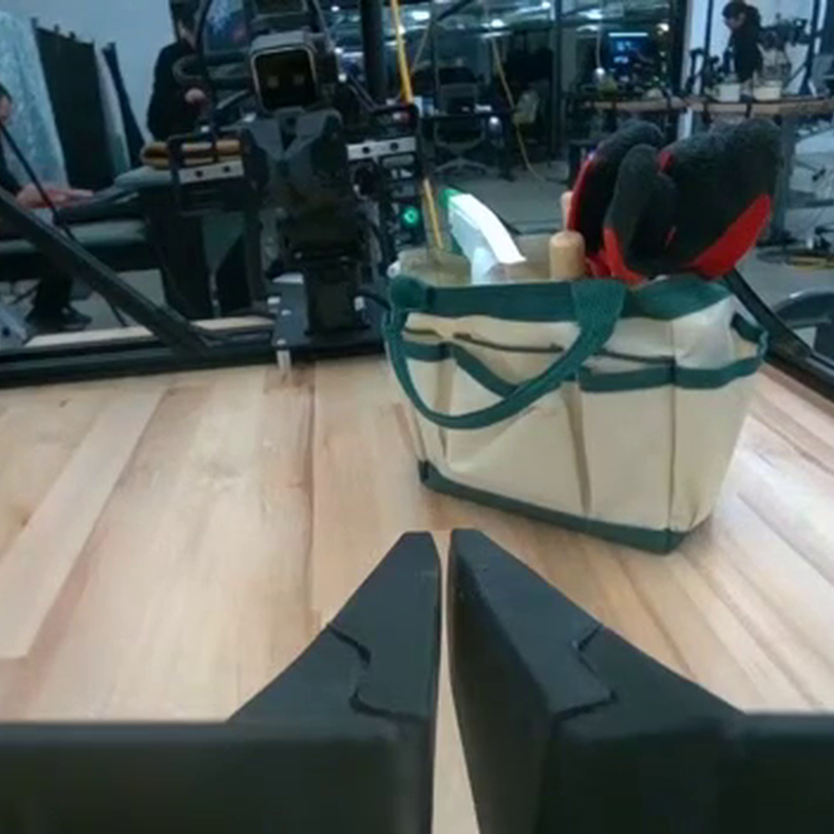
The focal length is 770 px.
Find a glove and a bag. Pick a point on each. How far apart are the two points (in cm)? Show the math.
Glove: pixel (690, 209), depth ~ 34.2 cm
Bag: pixel (574, 380), depth ~ 37.7 cm
Gap in the image plane ~ 8.6 cm
Depth gap = 37.7 - 34.2 = 3.5 cm
Total distance = sqrt(gap in the image plane**2 + depth gap**2) = sqrt(8.6**2 + 3.5**2) = 9.3 cm
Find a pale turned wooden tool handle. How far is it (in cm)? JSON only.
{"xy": [569, 247], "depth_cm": 36.5}
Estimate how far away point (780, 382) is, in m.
0.609
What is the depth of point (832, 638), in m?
0.339
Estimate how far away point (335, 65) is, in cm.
55.6
